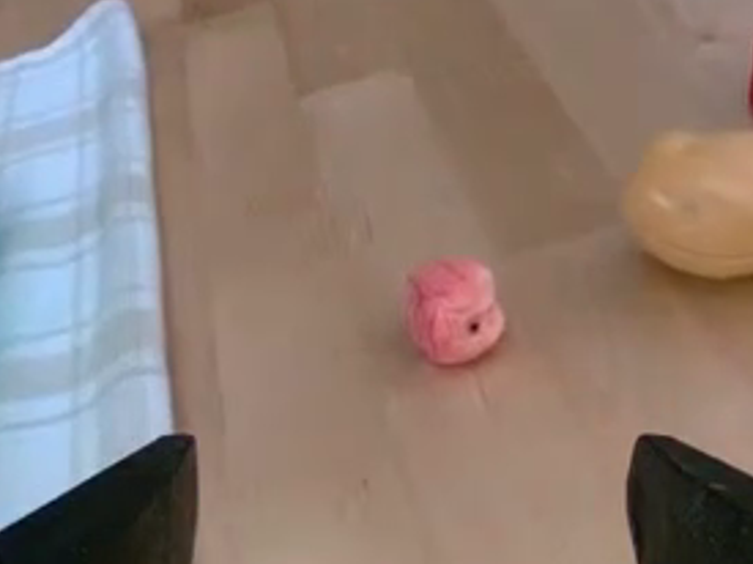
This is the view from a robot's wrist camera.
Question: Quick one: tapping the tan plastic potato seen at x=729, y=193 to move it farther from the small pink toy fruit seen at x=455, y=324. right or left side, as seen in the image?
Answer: Left.

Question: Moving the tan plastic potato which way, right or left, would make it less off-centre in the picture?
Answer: Left.

